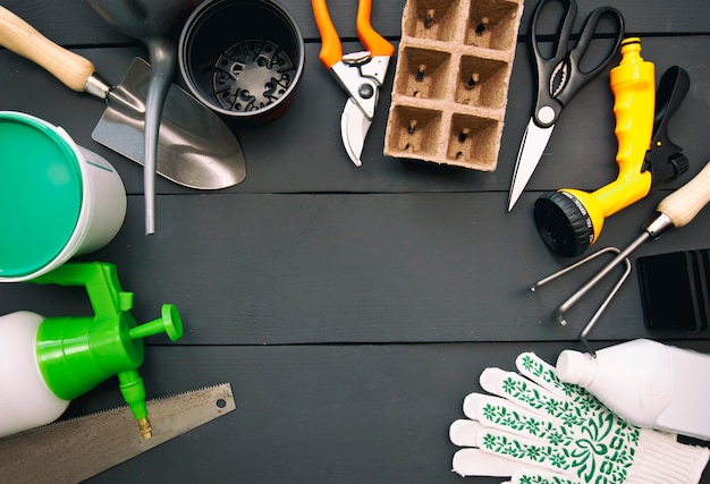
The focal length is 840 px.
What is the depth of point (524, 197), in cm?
83.9
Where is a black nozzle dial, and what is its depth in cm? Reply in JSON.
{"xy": [564, 223], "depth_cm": 79.3}
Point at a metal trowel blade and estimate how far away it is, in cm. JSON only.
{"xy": [177, 136], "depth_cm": 83.6}
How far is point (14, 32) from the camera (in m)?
0.801
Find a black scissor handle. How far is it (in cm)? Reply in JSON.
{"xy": [582, 48], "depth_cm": 82.4}
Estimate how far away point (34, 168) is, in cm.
74.3
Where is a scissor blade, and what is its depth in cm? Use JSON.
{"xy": [527, 159], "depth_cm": 82.7}
